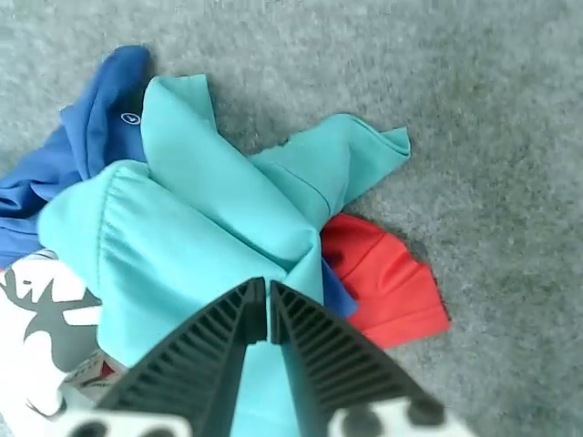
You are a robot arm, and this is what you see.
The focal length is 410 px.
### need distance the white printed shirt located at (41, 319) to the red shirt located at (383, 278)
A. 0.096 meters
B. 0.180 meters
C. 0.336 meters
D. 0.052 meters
B.

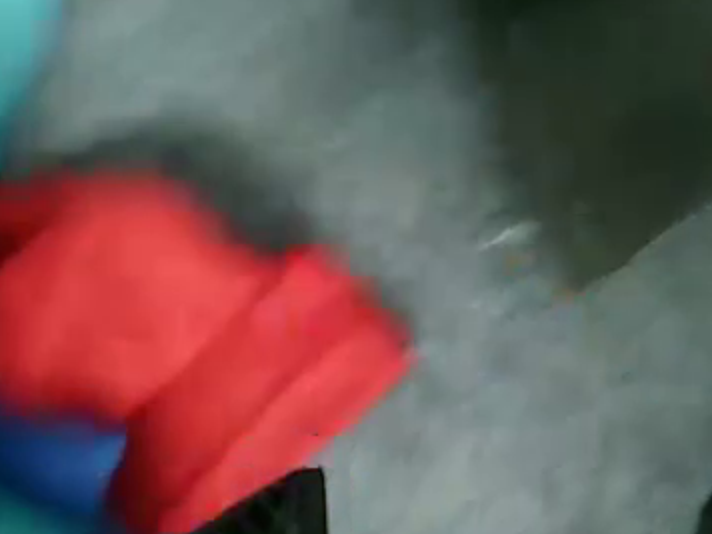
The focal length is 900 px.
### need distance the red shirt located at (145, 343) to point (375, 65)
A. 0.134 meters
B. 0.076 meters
B.

